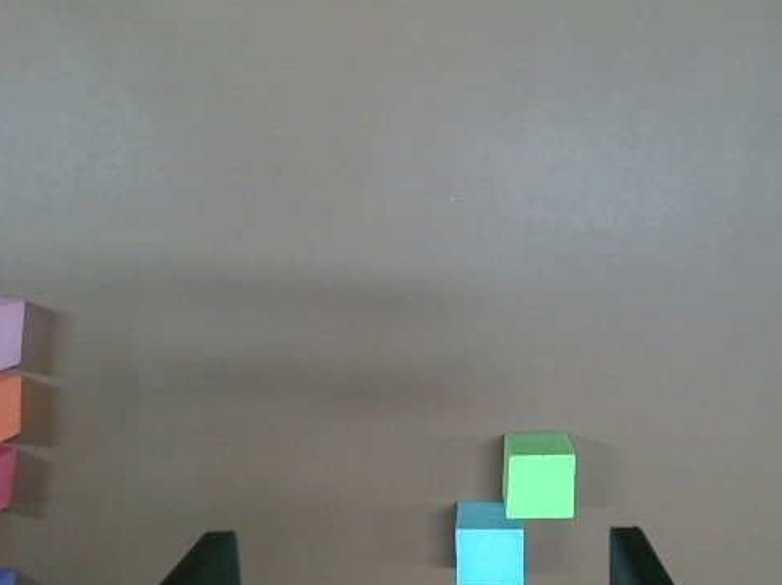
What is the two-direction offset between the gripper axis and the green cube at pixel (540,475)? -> Right: 7.9 cm, then down: 13.2 cm.
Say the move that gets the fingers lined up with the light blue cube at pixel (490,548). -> Right: 3.5 cm, then down: 20.3 cm.
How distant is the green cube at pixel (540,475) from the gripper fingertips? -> 40.7 cm.
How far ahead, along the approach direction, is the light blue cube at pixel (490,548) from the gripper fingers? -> 38.1 cm.
